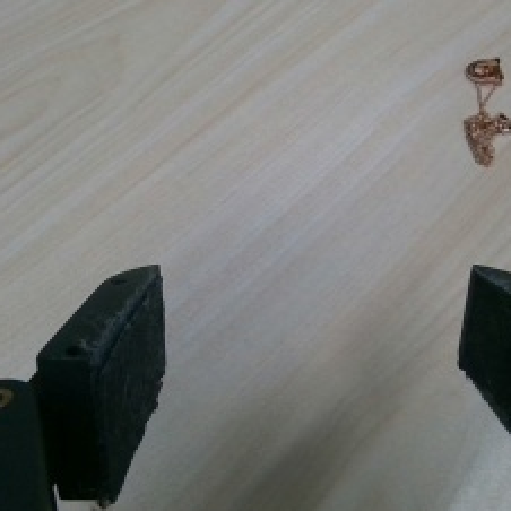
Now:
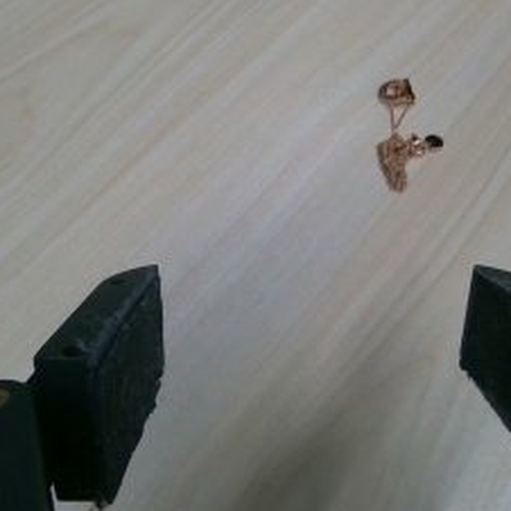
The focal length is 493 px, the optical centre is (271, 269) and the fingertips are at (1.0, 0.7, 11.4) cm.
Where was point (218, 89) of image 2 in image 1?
[307, 53]
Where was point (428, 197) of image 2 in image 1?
out of view
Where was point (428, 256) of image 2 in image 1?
out of view
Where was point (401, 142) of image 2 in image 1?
[488, 119]
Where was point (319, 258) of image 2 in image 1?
[406, 222]
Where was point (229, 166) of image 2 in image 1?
[316, 127]
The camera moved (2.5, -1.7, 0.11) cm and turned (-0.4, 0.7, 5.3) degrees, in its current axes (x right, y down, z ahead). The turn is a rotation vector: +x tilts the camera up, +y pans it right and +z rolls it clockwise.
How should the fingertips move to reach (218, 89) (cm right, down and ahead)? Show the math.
Same point in image 1: (307, 53)
Lens distortion: small
With the camera's turn undone = (307, 53) rotated by (0.4, -0.7, -5.3) degrees = (281, 47)
Shift in x = 281 - 218 = 63 px
Pixels from centre = 281 - 271 = 10 px
Depth = (focal length × move right - pixels from centre × move ahead) / shift = (493 × 2.5 - 10 × 0.11) / 63 = (1232.5 - 1.1) / 63 = 1231.4 / 63 = 19.5 cm
Right of the camera = (x - centre x) × depth / focal length = (218 - 271) × 19.5 / 493 = -2.1 cm
Down from the camera = (y - centre y) × depth / focal length = (89 - 269) × 19.5 / 493 = -7.1 cm
Offset = (right, down, depth) - fingertips = (-2.1, -7.1, 19.5) - (1.0, 0.7, 11.4) = (-3.1, -7.8, 8.1) cm
Would closing now pinch that exact spot? no
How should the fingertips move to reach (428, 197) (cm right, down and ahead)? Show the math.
Same point in image 1: out of view, so can't triangulate
Depth ≈ 17.0 cm
Right of the camera = (x - centre x) × depth / focal length = (428 - 271) × 17.0 / 493 = 5.4 cm
Down from the camera = (y - centre y) × depth / focal length = (197 - 269) × 17.0 / 493 = -2.5 cm
Offset = (right, down, depth) - fingertips = (5.4, -2.5, 17.0) - (1.0, 0.7, 11.4) = (4.4, -3.2, 5.6) cm
Would closing now pinch that exact spot? no
